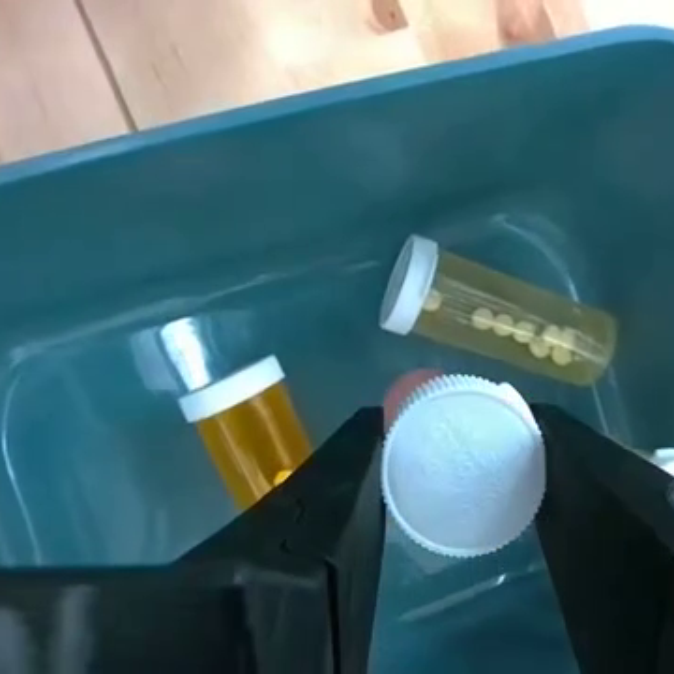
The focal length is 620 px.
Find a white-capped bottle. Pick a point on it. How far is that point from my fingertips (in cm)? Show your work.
Where the fingertips would meet: pixel (469, 437), depth ≈ 10.9 cm
White-capped bottle: pixel (459, 467), depth ≈ 9.2 cm
Forward = object depth - fingertip depth = 9.2 - 10.9 = -1.7 cm
Right of the fingertips ≈ -0.3 cm
Down from the fingertips ≈ 0.2 cm
Distance = sqrt(forward^2 + right^2 + down^2) = sqrt((-1.7)^2 + (-0.3)^2 + 0.2^2) = 1.7 cm
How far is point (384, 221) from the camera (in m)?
0.166
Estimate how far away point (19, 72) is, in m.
0.166
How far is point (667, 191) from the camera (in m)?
0.140
